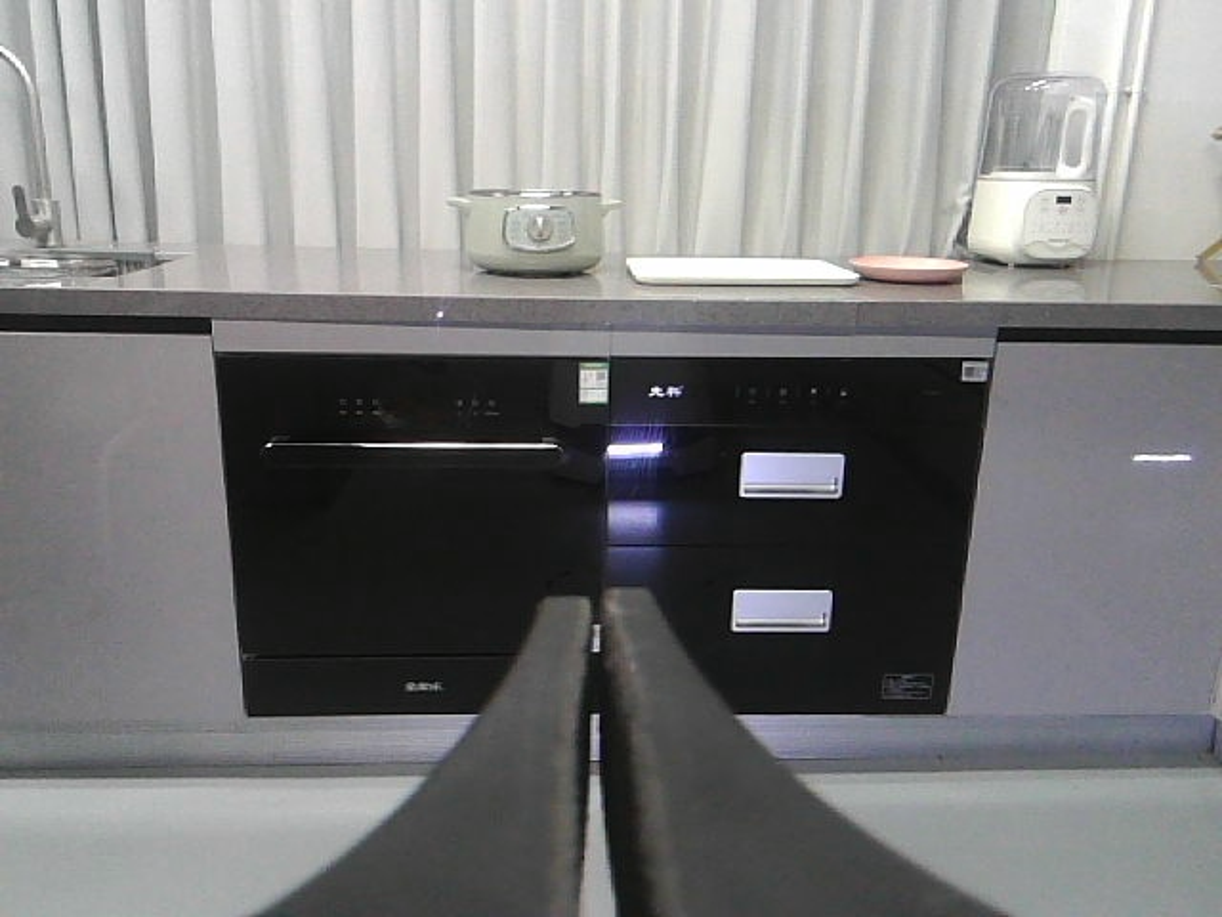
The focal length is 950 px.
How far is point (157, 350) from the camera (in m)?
1.39
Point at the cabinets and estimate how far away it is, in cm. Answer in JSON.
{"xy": [1089, 516], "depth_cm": 149.0}
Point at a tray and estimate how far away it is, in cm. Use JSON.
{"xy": [741, 274], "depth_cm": 163.9}
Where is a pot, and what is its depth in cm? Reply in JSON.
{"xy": [533, 230], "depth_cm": 155.0}
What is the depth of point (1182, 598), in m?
1.54
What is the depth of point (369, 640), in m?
1.55
